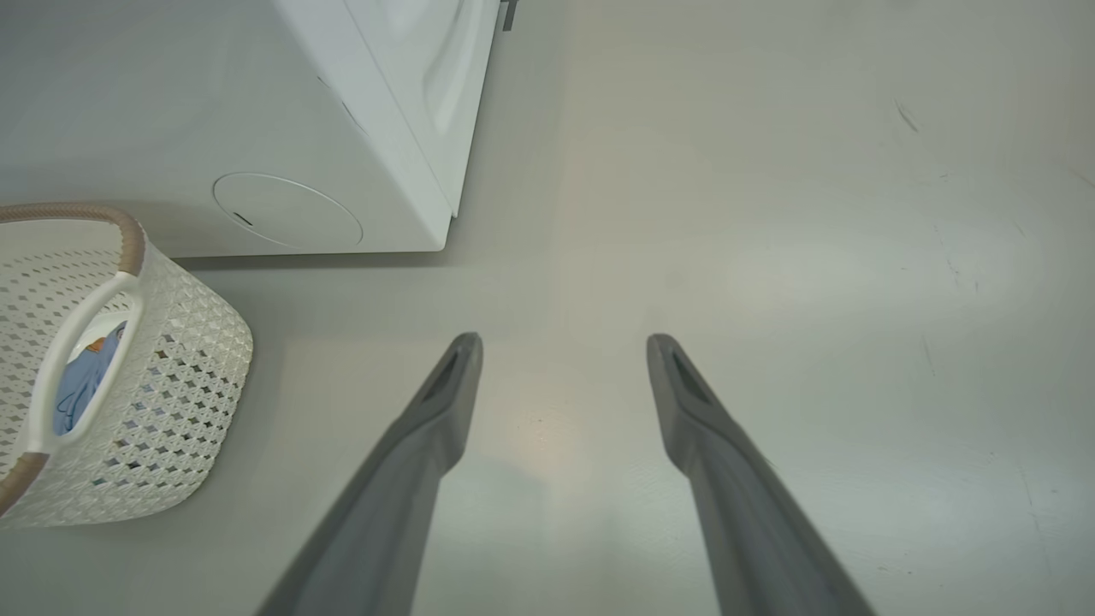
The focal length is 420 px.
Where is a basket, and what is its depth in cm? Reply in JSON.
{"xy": [120, 279], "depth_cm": 26.3}
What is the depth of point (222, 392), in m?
0.362
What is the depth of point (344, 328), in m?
0.417
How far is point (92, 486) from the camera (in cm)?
26.1
